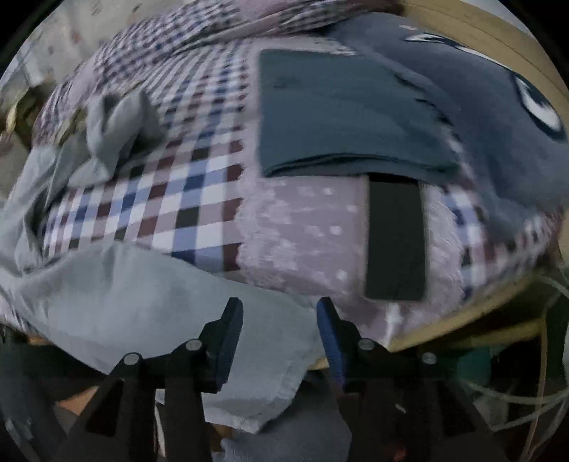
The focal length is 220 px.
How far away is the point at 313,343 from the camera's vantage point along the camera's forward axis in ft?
0.555

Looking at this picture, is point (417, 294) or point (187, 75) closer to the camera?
point (417, 294)

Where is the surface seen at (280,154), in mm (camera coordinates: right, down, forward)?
(0, -99, 222)

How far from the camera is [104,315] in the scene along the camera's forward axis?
17.0 cm

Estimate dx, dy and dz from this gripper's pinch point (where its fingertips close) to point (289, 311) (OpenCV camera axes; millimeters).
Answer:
(6, 16, 44)

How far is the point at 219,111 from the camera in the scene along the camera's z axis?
0.315 metres

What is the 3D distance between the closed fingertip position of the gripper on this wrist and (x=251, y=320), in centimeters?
5.3

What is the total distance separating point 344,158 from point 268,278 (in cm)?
14.9

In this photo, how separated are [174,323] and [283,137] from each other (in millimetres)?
223

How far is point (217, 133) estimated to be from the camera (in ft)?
0.895

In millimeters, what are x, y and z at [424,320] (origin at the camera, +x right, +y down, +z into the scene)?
(135, 69, 166)

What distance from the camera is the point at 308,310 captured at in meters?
0.173

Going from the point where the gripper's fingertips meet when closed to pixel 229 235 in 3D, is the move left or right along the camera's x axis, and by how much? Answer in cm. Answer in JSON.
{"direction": "left", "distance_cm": 4.8}

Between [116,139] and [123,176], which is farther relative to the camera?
[123,176]

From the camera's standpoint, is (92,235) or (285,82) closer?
(92,235)

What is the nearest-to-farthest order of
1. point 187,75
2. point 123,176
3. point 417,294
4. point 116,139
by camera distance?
1. point 417,294
2. point 116,139
3. point 123,176
4. point 187,75

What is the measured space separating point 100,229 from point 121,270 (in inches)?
3.43

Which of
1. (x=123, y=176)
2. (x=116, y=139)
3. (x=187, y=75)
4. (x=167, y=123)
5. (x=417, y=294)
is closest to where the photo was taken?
(x=417, y=294)

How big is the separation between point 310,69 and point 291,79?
0.191ft

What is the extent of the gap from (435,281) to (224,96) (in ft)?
1.469

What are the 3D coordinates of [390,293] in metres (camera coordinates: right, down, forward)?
(0.095, 0.041, 0.171)

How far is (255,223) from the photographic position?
201 mm

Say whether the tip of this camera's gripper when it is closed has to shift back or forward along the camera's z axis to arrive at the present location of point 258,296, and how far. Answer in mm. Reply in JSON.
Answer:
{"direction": "forward", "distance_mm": 46}

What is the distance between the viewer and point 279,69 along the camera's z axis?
292 millimetres

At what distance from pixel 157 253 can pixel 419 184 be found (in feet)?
0.962

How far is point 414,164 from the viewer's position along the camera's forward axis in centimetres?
20.6

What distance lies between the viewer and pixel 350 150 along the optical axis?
8.11 inches
